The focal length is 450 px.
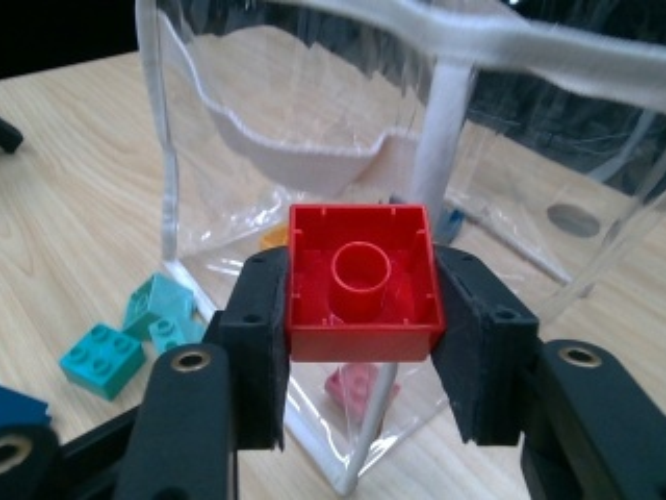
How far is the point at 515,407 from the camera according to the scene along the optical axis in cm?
7.6

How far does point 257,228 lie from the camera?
366 millimetres

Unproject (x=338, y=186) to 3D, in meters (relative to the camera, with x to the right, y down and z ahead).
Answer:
(0.002, -0.023, 0.162)

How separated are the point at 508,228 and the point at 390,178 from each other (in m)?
0.280

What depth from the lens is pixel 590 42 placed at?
0.372ft

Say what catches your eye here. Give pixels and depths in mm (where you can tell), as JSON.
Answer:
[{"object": "red brick", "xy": [363, 284]}, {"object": "teal bricks", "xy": [125, 338], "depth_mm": 255}]

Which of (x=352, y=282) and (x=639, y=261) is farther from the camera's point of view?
(x=639, y=261)

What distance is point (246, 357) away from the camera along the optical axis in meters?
0.072

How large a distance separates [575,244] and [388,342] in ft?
1.186

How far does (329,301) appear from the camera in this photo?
3.96 inches

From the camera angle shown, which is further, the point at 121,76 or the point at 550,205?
the point at 121,76

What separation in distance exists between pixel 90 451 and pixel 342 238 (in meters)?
0.072

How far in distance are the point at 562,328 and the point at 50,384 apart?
1.100 ft

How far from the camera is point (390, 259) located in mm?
115

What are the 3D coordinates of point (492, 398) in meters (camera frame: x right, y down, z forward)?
(0.027, 0.025, 0.076)

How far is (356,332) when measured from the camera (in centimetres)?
8.9

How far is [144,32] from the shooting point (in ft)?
0.728

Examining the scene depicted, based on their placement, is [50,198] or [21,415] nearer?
[21,415]
